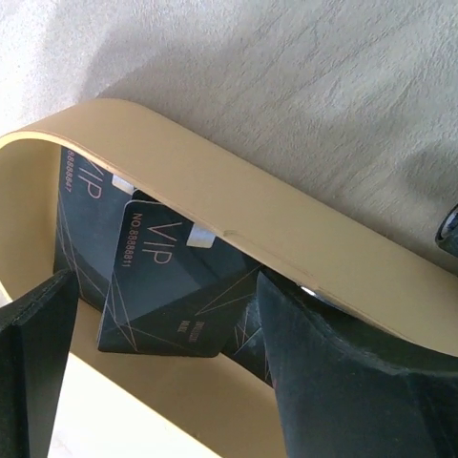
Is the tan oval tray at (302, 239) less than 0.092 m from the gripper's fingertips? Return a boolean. true
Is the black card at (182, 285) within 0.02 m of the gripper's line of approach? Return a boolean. true
